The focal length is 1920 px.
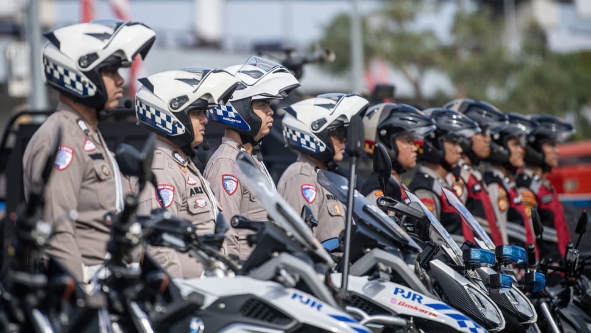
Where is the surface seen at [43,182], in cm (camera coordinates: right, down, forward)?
(-97, 6, 735)

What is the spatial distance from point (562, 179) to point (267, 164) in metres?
25.9

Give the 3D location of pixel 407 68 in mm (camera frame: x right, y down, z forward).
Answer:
(3726, -3259, 63844)

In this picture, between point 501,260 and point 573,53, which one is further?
point 573,53

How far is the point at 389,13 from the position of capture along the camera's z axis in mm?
63000

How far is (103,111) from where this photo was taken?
9727 millimetres

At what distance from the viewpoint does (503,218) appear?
1764 cm

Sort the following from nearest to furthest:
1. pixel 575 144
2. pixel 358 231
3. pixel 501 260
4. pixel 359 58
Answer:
pixel 358 231, pixel 501 260, pixel 359 58, pixel 575 144

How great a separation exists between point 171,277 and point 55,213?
62 cm

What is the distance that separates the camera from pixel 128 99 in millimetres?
16344

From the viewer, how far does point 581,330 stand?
42.9 feet

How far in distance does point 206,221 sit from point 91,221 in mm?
1933

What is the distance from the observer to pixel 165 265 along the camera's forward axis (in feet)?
32.2

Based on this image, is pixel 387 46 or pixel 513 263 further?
pixel 387 46

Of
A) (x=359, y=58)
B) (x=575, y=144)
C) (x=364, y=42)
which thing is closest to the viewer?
(x=359, y=58)

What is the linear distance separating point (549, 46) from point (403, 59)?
685 cm

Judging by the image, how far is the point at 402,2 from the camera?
207ft

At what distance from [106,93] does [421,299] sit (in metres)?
1.88

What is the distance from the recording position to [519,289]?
39.9 feet

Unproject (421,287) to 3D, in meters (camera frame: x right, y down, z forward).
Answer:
(0.63, 0.60, 9.51)

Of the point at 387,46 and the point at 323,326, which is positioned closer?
the point at 323,326

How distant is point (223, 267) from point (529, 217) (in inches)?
401

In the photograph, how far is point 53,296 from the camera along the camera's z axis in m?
7.56
